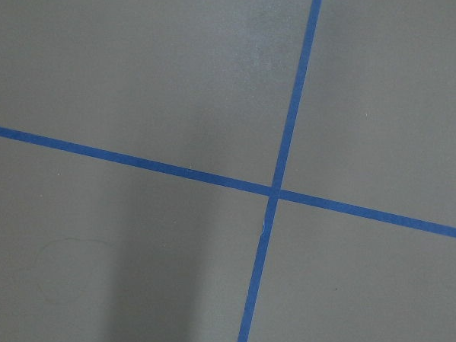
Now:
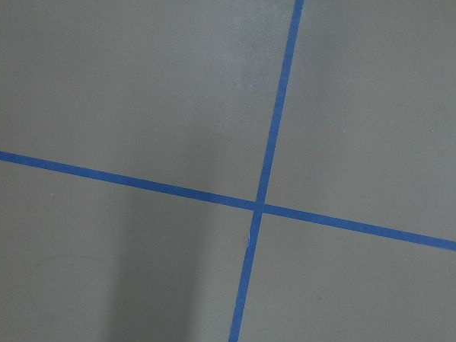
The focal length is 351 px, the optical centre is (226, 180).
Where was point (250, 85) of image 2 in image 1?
[269, 63]
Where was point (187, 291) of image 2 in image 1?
[198, 278]
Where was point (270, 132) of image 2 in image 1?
[288, 113]
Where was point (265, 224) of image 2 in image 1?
[281, 210]
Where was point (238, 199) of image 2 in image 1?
[253, 183]
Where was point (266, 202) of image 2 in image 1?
[282, 187]
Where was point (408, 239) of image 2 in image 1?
[430, 229]
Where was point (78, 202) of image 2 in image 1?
[86, 183]
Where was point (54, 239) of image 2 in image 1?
[60, 221]
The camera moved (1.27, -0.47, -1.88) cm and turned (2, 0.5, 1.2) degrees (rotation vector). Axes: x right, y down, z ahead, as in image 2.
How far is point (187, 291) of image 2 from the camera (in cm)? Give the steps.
In image 1: (198, 278)
Lens distortion: small
Corrected for the turn = (198, 278) rotated by (-2, -0.5, -1.2) degrees = (197, 292)
Disparity in x = 197 - 187 = 10 px
Pixels from centre = 197 - 226 = -29 px
Depth = (focal length · move right - pixels from centre · move ahead) / disparity = (351 · 1.27 - (-29) · (-1.88)) / 10 = (445.77 - 54.52) / 10 = 391.25 / 10 = 39.1 cm
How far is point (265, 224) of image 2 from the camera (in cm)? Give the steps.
In image 1: (281, 210)
Lens distortion: small
Corrected for the turn = (281, 210) rotated by (-2, -0.5, -1.2) degrees = (279, 221)
Disparity in x = 279 - 265 = 14 px
Pixels from centre = 279 - 226 = 53 px
Depth = (focal length · move right - pixels from centre · move ahead) / disparity = (351 · 1.27 - 53 · (-1.88)) / 14 = (445.77 - (-99.64)) / 14 = 545.41 / 14 = 39.0 cm
